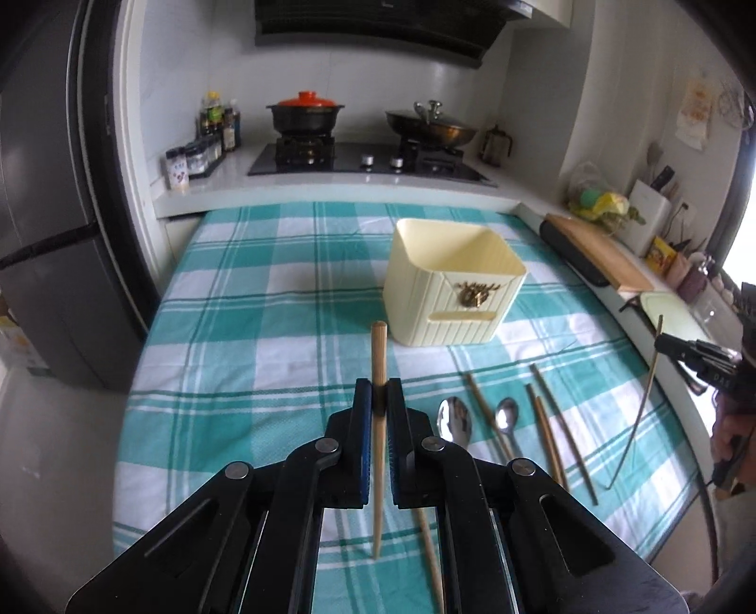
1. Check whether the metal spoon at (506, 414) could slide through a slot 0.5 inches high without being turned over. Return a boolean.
false
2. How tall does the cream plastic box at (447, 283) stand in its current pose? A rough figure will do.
roughly 5 inches
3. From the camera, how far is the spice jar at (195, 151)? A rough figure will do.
roughly 23 inches
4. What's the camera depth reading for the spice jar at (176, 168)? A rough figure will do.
roughly 22 inches
